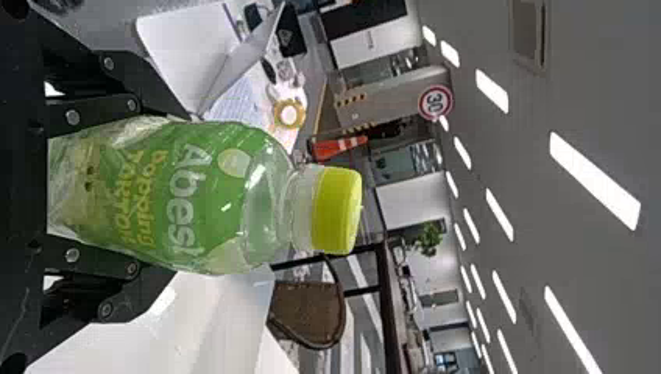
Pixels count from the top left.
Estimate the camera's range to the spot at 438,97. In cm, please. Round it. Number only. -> 451
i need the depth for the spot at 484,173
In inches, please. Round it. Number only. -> 276
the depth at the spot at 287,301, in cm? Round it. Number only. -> 145
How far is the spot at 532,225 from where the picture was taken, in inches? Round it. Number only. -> 198
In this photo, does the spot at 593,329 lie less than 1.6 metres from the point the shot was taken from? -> No.
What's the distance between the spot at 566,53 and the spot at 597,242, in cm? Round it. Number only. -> 191
